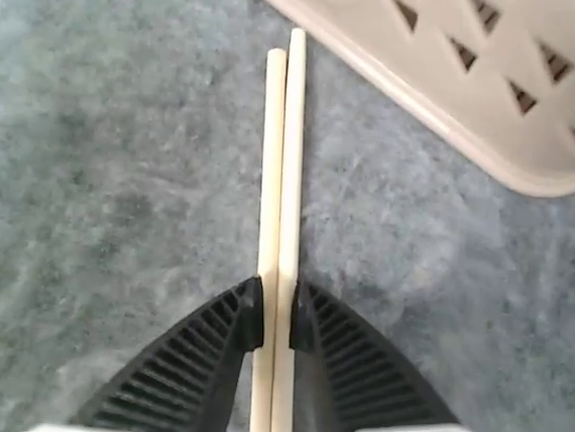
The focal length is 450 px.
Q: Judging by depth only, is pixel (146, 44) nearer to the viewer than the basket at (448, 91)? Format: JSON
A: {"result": false}
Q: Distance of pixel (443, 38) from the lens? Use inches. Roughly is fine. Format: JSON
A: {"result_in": 4}
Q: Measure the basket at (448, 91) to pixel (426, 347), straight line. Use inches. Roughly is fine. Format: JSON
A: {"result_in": 3}
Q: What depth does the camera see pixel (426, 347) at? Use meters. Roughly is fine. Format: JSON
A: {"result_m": 0.12}
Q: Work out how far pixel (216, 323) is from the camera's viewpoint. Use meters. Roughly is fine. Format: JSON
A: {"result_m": 0.11}
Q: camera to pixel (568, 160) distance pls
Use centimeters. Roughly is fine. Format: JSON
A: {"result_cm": 10}
